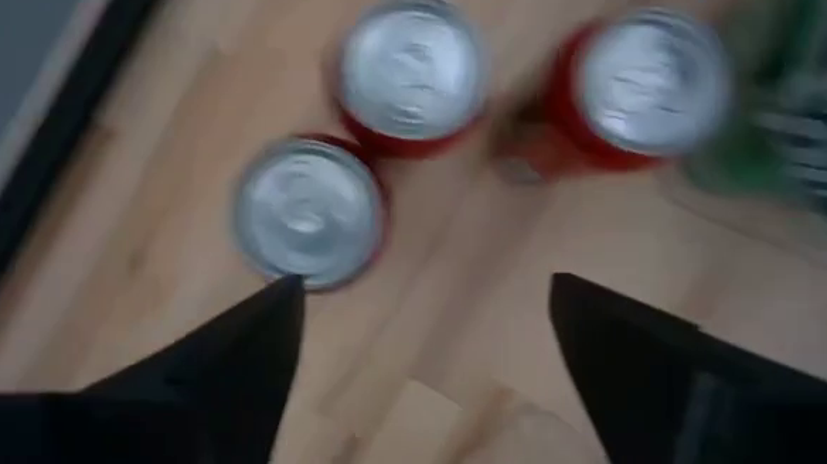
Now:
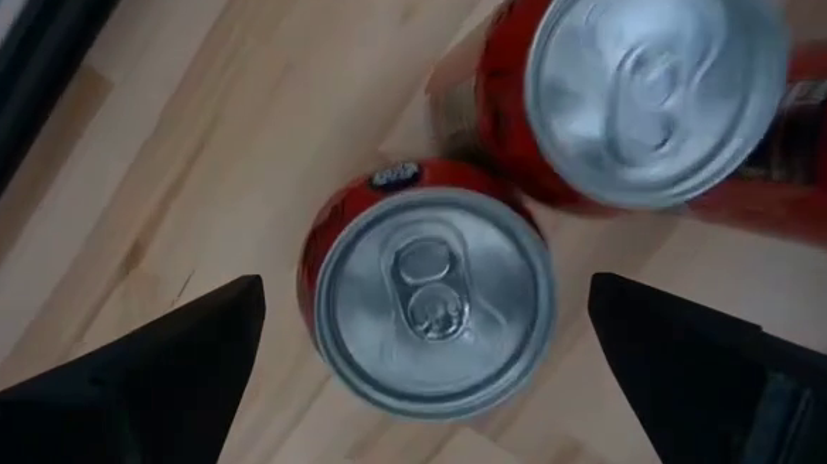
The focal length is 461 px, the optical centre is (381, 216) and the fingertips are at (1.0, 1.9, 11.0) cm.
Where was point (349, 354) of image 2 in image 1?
[257, 251]
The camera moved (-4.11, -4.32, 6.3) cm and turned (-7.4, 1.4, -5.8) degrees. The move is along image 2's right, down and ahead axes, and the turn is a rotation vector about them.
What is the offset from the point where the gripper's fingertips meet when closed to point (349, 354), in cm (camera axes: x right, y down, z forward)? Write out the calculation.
In image 1: (257, 251)
Lens distortion: small
Corrected for the turn = (257, 251) rotated by (7.4, -1.4, 5.8) degrees = (245, 178)
Disparity in y = 178 - 354 = -176 px
Pixels from centre = 178 - 216 = -38 px
Depth = (focal length · move down - pixels from centre · move ahead) / disparity = (461 · (-4.32) - (-38) · 6.3) / (-176) = (-1991.52 - (-239.4)) / (-176) = -1752.12 / (-176) = 10.0 cm
Right of the camera = (x - centre x) · depth / focal length = (349 - 381) · 10.0 / 461 = -0.7 cm
Down from the camera = (y - centre y) · depth / focal length = (354 - 216) · 10.0 / 461 = 3.0 cm
From the fingertips = (right, down, depth) - fingertips = (-0.7, 3.0, 10.0) - (1.0, 1.9, 11.0) = (-1.7, 1.1, -1.0) cm
Is that point where the fingertips would close? yes
